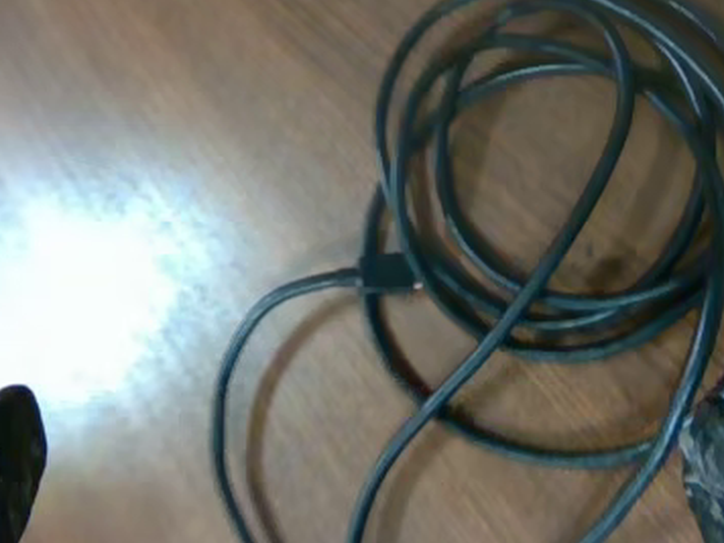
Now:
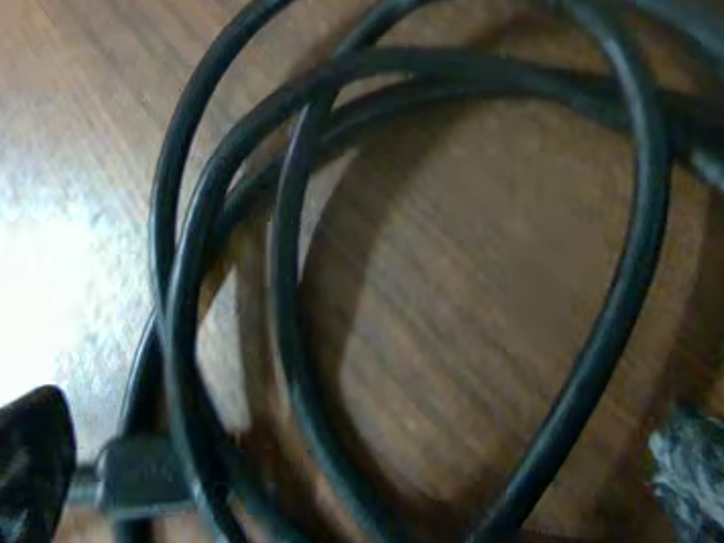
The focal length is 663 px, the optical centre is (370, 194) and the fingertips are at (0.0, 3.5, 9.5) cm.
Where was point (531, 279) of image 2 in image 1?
[572, 163]
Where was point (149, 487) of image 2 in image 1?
[382, 272]
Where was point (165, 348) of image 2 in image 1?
[389, 205]
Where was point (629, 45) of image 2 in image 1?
[615, 34]
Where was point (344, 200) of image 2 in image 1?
[469, 130]
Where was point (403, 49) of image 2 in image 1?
[507, 34]
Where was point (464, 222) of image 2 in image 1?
[536, 138]
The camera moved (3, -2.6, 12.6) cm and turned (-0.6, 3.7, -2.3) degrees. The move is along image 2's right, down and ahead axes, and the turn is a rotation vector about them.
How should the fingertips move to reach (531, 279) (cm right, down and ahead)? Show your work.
In image 1: (572, 163)
Lens distortion: small
Without the rotation = (572, 163) rotated by (0.6, -3.7, 2.3) degrees = (527, 164)
Disparity in y = 164 - 279 = -115 px
Pixels from centre = 164 - 194 = -30 px
Depth = (focal length × move down - pixels from centre × move ahead) / disparity = (663 × (-2.6) - (-30) × 12.6) / (-115) = (-1723.8 - (-378)) / (-115) = -1345.8 / (-115) = 11.7 cm
Right of the camera = (x - centre x) × depth / focal length = (531 - 370) × 11.7 / 663 = 2.8 cm
Down from the camera = (y - centre y) × depth / focal length = (279 - 194) × 11.7 / 663 = 1.5 cm
Offset = (right, down, depth) - fingertips = (2.8, 1.5, 11.7) - (0.0, 3.5, 9.5) = (2.8, -2.0, 2.2) cm
Would closing now pinch that exact spot? no
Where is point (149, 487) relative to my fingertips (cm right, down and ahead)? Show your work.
In image 1: (382, 272)
Lens distortion: small
Without the rotation = (382, 272) rotated by (0.6, -3.7, 2.3) degrees = (336, 265)
Disparity in y = 265 - 487 = -222 px
Pixels from centre = 265 - 194 = 71 px
Depth = (focal length × move down - pixels from centre × move ahead) / disparity = (663 × (-2.6) - 71 × 12.6) / (-222) = (-1723.8 - 894.6) / (-222) = -2618.4 / (-222) = 11.8 cm
Right of the camera = (x - centre x) × depth / focal length = (149 - 370) × 11.8 / 663 = -3.9 cm
Down from the camera = (y - centre y) × depth / focal length = (487 - 194) × 11.8 / 663 = 5.2 cm
Offset = (right, down, depth) - fingertips = (-3.9, 5.2, 11.8) - (0.0, 3.5, 9.5) = (-3.9, 1.7, 2.3) cm
Would closing now pinch that exact spot? no
